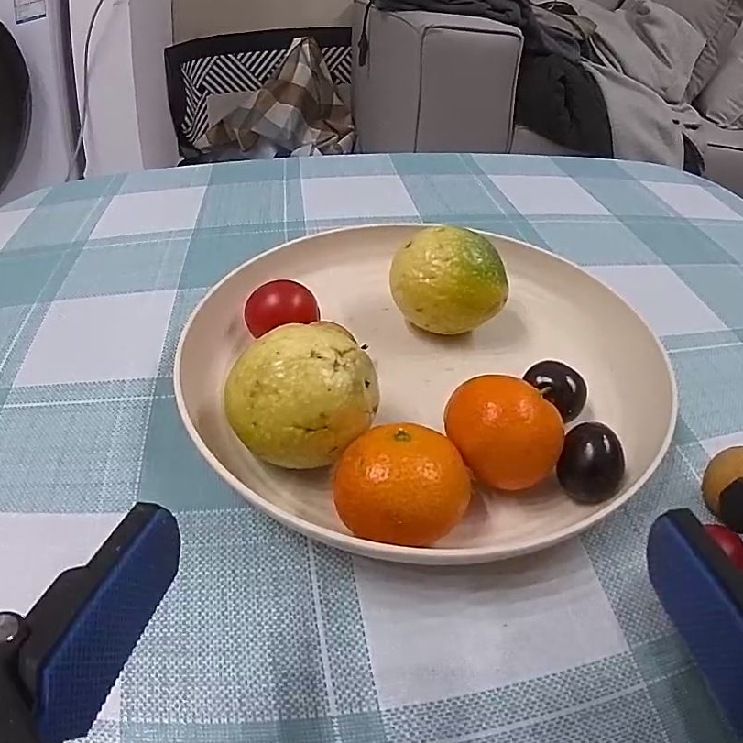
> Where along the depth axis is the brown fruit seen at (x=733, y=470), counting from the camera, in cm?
17.5 cm.
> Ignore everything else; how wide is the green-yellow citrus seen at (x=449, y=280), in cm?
4.9 cm.
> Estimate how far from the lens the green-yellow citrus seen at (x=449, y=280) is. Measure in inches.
9.0 in.
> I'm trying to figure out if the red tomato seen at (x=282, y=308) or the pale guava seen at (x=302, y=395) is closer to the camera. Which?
The pale guava.
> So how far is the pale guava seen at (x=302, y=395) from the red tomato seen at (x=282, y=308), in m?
0.073 m.
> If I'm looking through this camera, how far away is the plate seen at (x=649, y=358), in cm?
22.3 cm.
